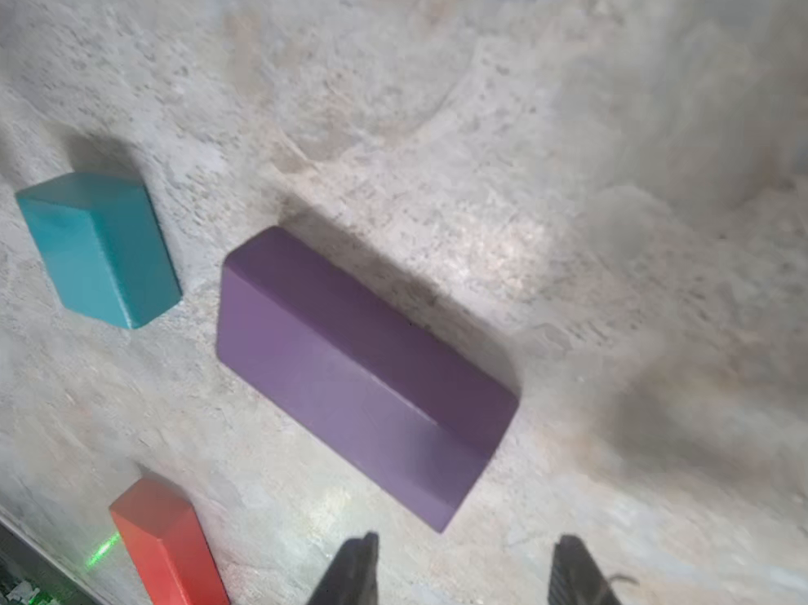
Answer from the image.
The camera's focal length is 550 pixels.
Does the hand's line of travel pass the teal block @ (88, 213) at a distance of 40 millimetres or less? -> No
Does the hand's line of travel pass the placed purple rectangle @ (393, 399) at a distance of 10 millimetres or less? -> No
In a straight line, how far is the red block @ (153, 515) from the fingertips? -> 161 millimetres
Tool tip moves 30 millimetres along its heading. Still short of the placed purple rectangle @ (393, 399) afterwards? -> No
How far forward along the approach axis does the teal block @ (88, 213) sit relative to the gripper's fingertips? -> 47 millimetres
